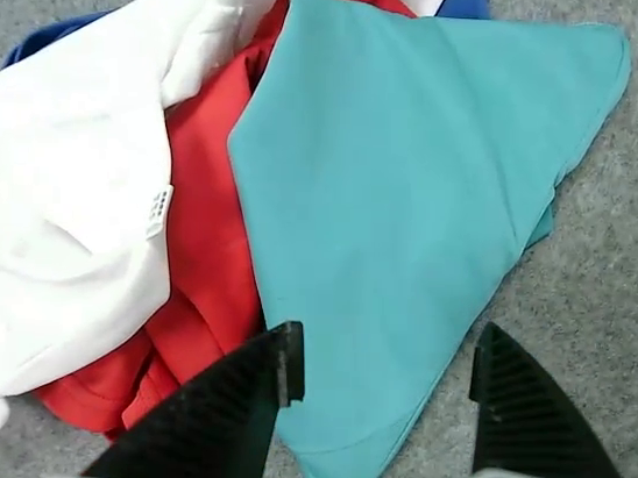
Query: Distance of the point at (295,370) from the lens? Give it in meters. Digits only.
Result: 0.122
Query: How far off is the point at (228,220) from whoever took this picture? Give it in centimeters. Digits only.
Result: 20.0
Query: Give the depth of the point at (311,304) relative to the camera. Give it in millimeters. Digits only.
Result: 199
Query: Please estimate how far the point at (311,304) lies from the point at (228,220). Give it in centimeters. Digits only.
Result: 4.4
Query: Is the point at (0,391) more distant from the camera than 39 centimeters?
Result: No
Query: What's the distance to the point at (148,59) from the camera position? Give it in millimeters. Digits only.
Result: 186
